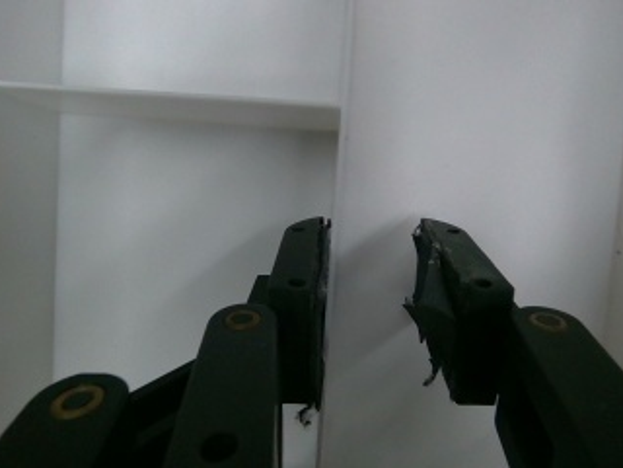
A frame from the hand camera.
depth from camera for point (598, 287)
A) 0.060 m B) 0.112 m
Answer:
B
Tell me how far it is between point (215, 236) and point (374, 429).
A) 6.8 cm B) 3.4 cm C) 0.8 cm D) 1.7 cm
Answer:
A
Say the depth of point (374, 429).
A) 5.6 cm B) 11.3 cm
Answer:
B
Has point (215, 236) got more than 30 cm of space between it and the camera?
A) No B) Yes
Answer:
A
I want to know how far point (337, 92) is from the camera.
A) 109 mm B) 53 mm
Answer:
A
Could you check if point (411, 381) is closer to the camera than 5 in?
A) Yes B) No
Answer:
A
